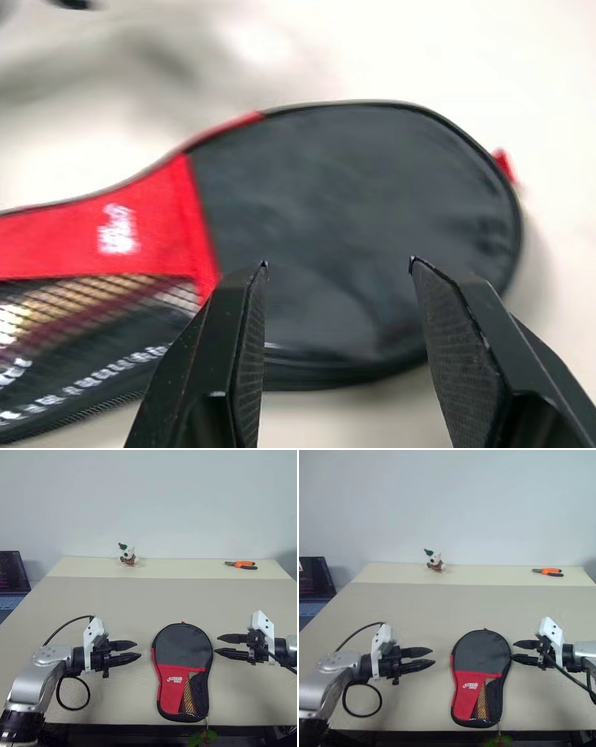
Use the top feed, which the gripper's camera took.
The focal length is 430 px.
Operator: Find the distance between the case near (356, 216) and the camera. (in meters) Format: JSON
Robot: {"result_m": 0.211}
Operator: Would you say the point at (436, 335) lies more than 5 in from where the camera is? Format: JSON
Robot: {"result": false}
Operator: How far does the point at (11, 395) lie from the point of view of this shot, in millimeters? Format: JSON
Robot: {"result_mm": 164}
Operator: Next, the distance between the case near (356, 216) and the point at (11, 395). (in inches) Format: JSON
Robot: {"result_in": 6.5}
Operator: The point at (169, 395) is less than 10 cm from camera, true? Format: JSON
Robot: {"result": true}
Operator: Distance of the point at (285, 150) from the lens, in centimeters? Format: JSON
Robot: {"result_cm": 24.1}
